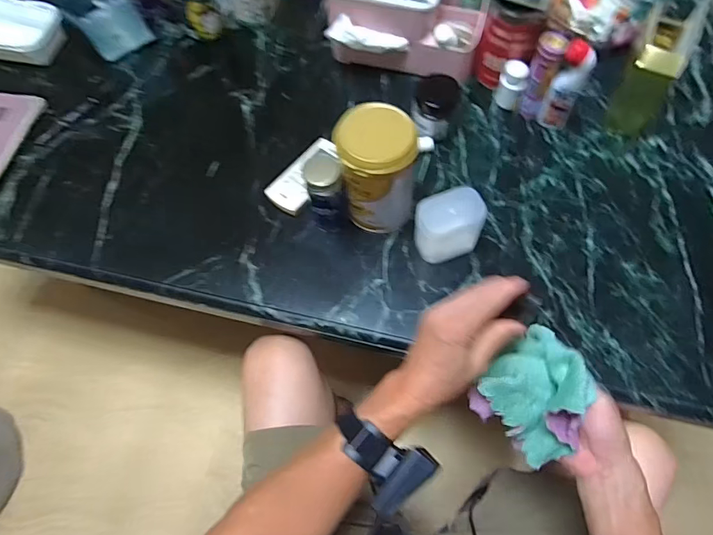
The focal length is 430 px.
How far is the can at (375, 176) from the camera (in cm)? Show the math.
Opposite edges: (366, 102), (395, 232)
Actual size: about 17.7 cm
Size in pixels = sqrt((395 - 366)^2 + (232 - 102)^2) = 133 px
Distance = focal length * actual size / size in pixels = 430 * 17.7 / 133 = 57.2 cm
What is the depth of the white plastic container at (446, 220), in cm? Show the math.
Opposite edges: (450, 189), (450, 260)
Actual size: about 9.7 cm
Size in pixels = 260 - 189 = 71 px
Distance = focal length * actual size / size in pixels = 430 * 9.7 / 71 = 58.7 cm
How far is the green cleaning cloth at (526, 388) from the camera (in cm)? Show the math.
Opposite edges: (491, 363), (576, 450)
Actual size: about 12.3 cm
Size in pixels = sqrt((576 - 491)^2 + (450 - 363)^2) = 122 px
Distance = focal length * actual size / size in pixels = 430 * 12.3 / 122 = 43.4 cm
